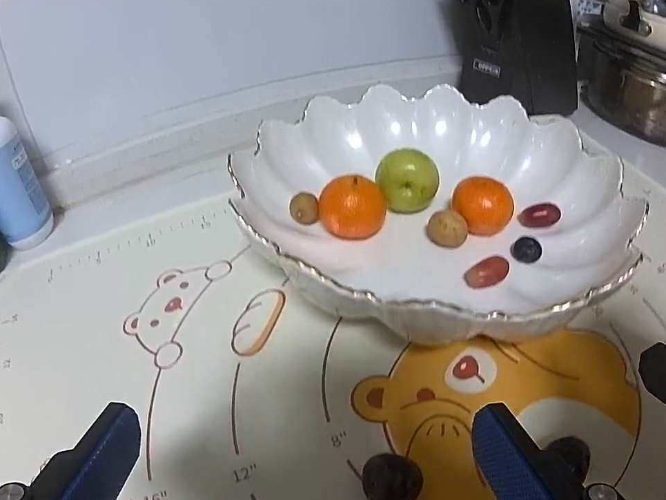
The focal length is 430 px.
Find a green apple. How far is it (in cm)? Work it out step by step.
Pixel: (408, 171)
Edge pixels: (394, 150), (423, 209)
Apparent span = √((423 − 394)² + (209 − 150)²) = 66 px
Real span ≈ 4.8 cm
Distance = focal length × real span ÷ apparent span = 430 × 4.8 ÷ 66 = 31.3 cm
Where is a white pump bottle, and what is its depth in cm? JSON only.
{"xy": [1, 171], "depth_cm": 30.0}
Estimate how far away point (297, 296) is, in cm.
27.7
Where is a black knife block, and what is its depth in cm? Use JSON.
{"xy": [515, 26], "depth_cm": 35.5}
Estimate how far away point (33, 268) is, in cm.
33.6
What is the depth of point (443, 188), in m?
0.337
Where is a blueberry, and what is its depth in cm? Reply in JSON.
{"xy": [526, 249], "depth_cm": 26.0}
